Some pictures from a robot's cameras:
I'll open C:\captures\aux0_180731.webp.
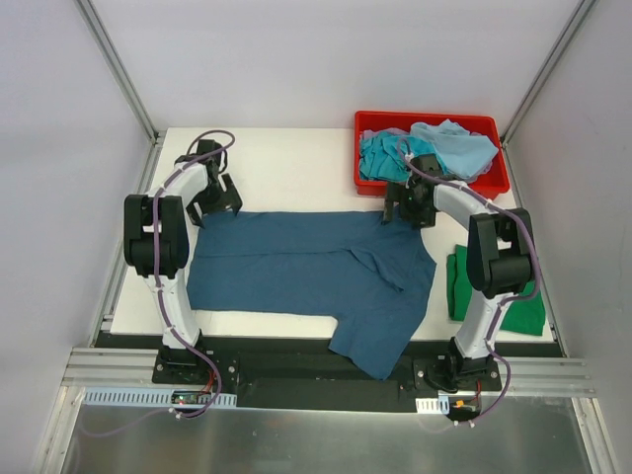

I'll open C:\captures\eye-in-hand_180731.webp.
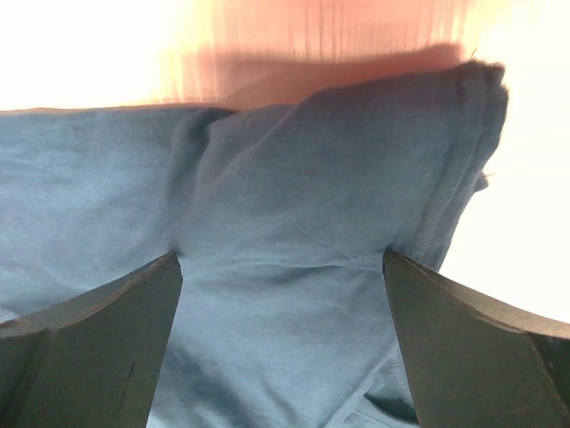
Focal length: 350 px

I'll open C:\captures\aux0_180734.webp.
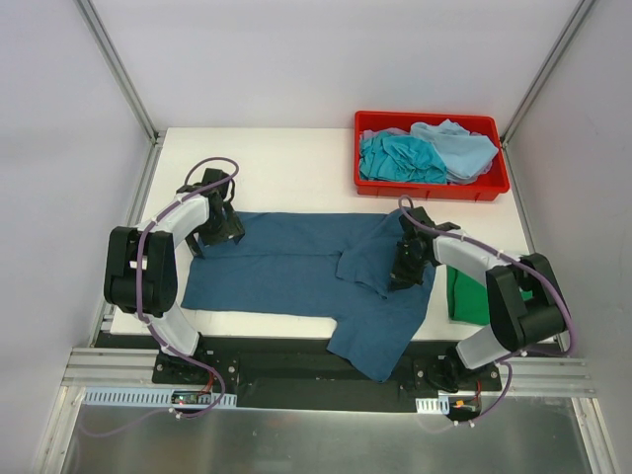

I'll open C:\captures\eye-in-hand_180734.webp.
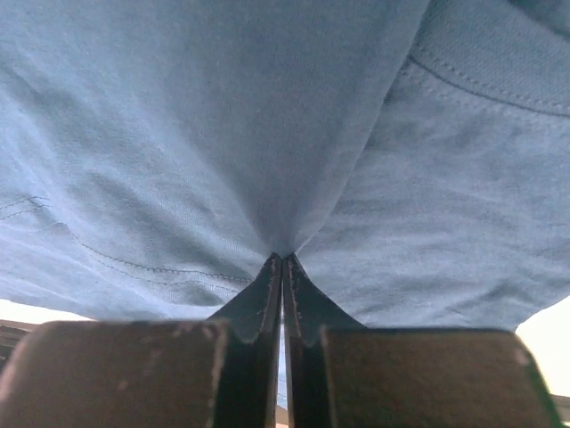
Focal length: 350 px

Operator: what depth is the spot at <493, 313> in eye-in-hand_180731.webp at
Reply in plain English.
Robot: Maybe 3.2 inches.
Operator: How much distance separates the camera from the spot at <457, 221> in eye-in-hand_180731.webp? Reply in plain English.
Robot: Roughly 5.3 inches from the viewpoint.
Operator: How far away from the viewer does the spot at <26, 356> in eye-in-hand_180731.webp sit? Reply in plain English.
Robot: 2.4 inches, roughly.
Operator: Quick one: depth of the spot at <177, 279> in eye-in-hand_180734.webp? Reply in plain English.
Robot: It's about 6.9 inches away.
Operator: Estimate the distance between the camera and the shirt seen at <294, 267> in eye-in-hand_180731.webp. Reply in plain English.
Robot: I'd estimate 6.3 inches.
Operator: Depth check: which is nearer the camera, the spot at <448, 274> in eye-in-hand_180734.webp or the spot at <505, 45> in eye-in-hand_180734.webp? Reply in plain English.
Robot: The spot at <505, 45> in eye-in-hand_180734.webp is nearer the lens.
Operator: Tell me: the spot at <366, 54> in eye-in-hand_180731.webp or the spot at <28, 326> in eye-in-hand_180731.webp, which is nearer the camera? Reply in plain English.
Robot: That would be the spot at <28, 326> in eye-in-hand_180731.webp.
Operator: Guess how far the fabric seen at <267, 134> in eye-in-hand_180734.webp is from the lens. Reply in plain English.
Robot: 4.0 inches.
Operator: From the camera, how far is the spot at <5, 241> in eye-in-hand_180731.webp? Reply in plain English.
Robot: Roughly 7.8 inches.
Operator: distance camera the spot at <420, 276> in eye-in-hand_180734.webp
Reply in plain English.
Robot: The camera is 5.5 inches from the spot at <420, 276> in eye-in-hand_180734.webp.
